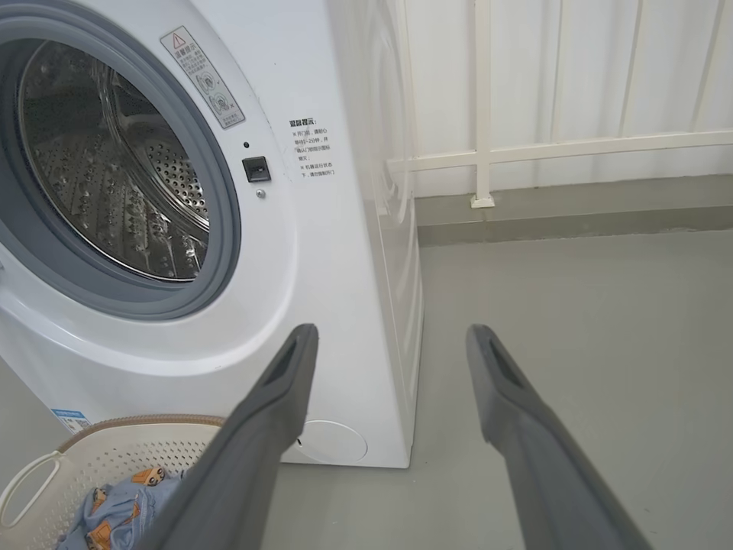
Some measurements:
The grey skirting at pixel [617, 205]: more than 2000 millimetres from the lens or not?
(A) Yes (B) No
B
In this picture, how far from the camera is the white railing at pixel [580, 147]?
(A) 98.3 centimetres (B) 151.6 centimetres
A
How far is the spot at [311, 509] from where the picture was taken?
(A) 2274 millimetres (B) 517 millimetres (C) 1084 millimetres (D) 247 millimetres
B
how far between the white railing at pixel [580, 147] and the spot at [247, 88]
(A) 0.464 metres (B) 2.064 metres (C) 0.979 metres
C
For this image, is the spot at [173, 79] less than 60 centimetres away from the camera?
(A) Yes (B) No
A
